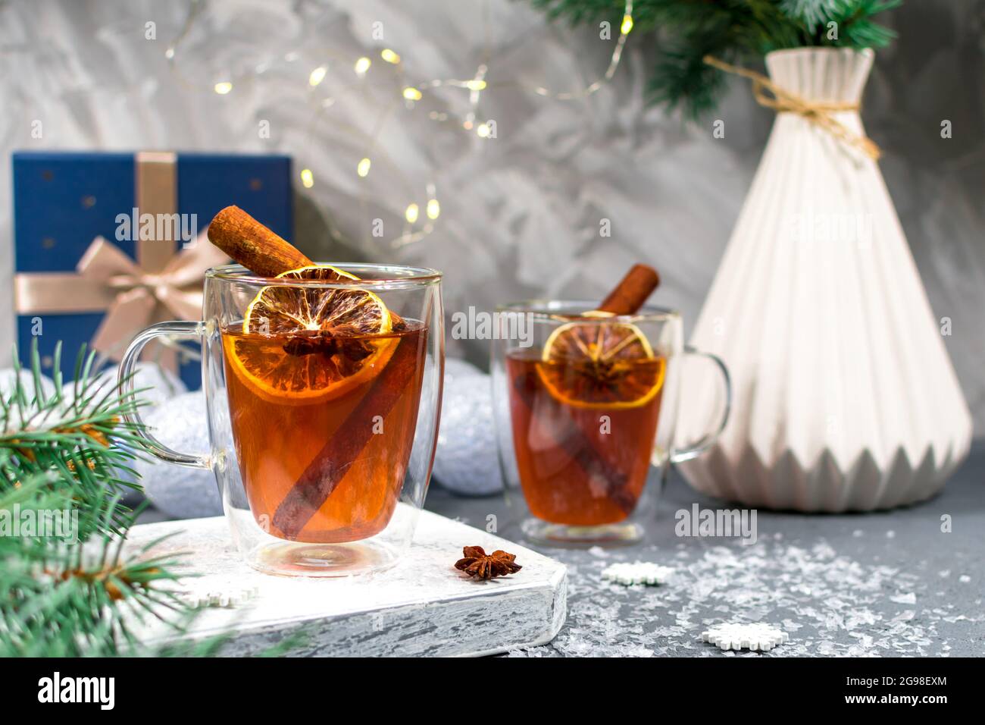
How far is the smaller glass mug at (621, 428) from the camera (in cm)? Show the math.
Edges: (592, 303), (592, 543)
Real span ≈ 15.5 cm
Span in pixels = 543 − 303 = 240 px
Focal length ≈ 1060 px
Depth = focal length × real span / span in pixels = 1060 × 15.5 / 240 = 68.5 cm
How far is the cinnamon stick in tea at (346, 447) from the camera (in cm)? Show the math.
Edges: (419, 343), (279, 535)
Real span ≈ 11.0 cm
Span in pixels = √((419 − 279)² + (535 − 343)²) = 238 px
Depth = focal length × real span / span in pixels = 1060 × 11.0 / 238 = 49.0 cm
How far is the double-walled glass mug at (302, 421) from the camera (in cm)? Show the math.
Edges: (118, 387), (443, 387)
Real span ≈ 15.3 cm
Span in pixels = 443 − 118 = 325 px
Depth = focal length × real span / span in pixels = 1060 × 15.3 / 325 = 49.9 cm
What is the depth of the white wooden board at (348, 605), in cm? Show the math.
Edges: (176, 588), (566, 577)
Real span ≈ 17.1 cm
Span in pixels = √((566 − 176)² + (588 − 577)²) = 390 px
Depth = focal length × real span / span in pixels = 1060 × 17.1 / 390 = 46.5 cm
